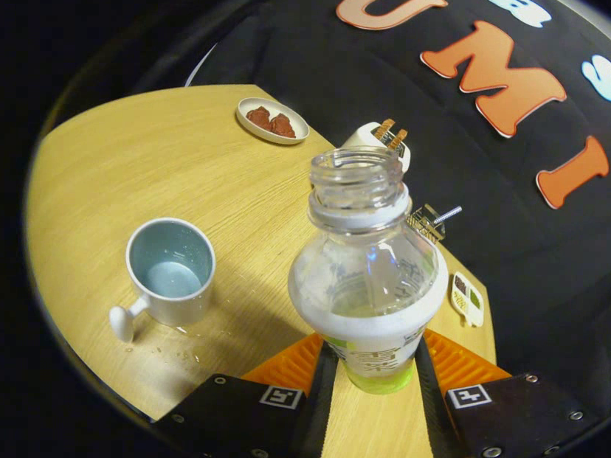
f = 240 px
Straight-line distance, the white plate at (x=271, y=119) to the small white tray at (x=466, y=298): 28.8 in.
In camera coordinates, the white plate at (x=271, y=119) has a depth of 22.8 in.
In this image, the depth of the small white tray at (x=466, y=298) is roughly 19.0 in.
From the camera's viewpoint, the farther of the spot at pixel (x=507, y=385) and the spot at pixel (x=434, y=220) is the spot at pixel (x=434, y=220).
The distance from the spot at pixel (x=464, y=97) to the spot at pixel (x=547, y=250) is 24.2 in.
